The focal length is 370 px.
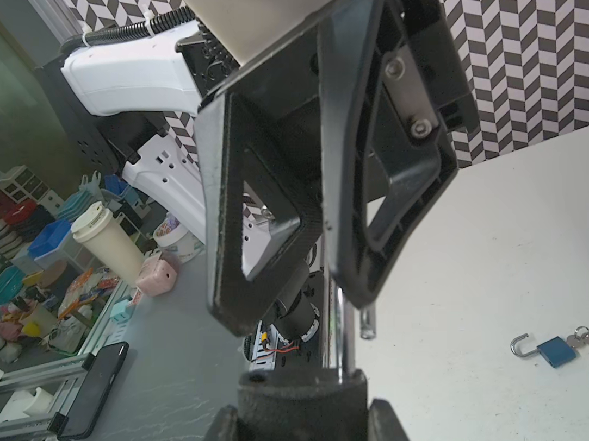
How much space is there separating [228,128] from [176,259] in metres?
0.764

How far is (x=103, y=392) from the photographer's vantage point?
0.623 meters

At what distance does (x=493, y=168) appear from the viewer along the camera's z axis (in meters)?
0.629

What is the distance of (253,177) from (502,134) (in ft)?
2.245

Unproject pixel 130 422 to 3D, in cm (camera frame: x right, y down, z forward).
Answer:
(-26.0, 30.1, 56.6)

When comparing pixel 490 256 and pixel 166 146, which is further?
pixel 490 256

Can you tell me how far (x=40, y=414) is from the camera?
2.186ft

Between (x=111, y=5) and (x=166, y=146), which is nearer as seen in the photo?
(x=166, y=146)

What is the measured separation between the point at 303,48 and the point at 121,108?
0.277 metres

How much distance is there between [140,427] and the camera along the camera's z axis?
0.550 meters

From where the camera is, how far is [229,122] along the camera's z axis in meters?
0.125

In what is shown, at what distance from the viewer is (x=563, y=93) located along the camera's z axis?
2.044 ft

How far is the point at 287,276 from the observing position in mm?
135

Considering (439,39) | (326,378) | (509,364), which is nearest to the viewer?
(326,378)

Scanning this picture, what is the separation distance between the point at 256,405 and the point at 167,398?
1.869 ft

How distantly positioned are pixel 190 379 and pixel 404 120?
56.8 centimetres

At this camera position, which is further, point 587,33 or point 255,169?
point 587,33

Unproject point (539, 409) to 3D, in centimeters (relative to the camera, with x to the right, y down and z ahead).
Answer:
(24.1, 17.5, 35.6)

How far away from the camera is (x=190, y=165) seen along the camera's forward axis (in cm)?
43.6

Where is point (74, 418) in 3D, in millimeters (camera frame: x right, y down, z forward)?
(-378, 319, 611)

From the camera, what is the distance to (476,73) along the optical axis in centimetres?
61.8

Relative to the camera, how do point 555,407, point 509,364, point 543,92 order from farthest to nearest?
point 543,92 → point 509,364 → point 555,407
